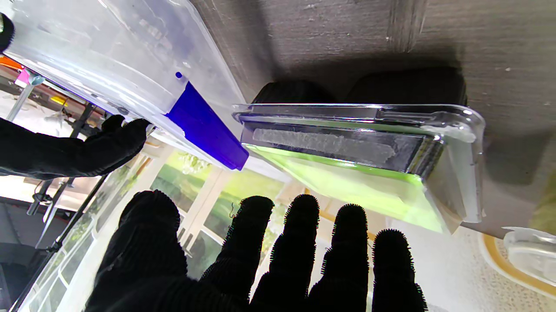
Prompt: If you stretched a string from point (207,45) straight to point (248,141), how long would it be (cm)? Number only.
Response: 7.9

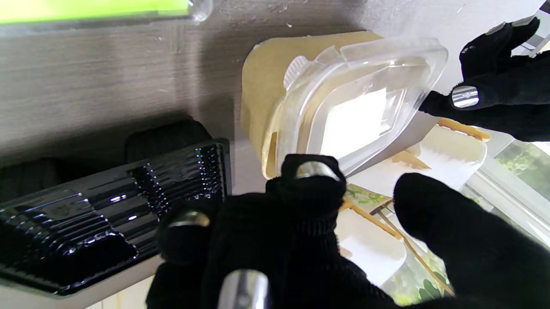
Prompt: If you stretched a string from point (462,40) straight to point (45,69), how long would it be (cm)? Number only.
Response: 48.0

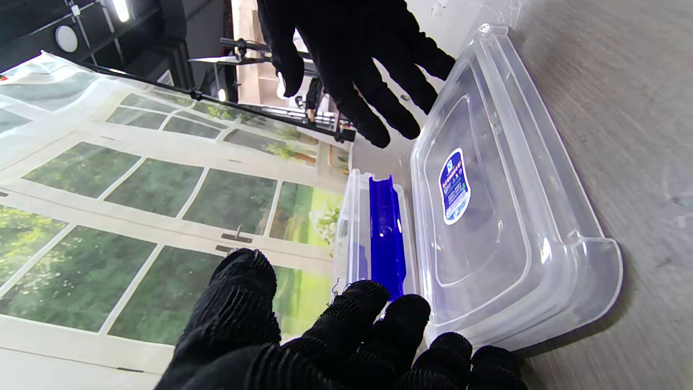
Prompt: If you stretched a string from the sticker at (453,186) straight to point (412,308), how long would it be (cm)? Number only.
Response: 13.4

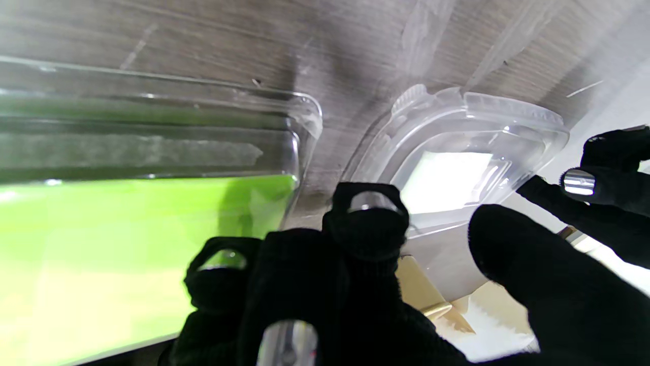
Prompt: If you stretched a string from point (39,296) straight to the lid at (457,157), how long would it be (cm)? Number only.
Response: 17.3

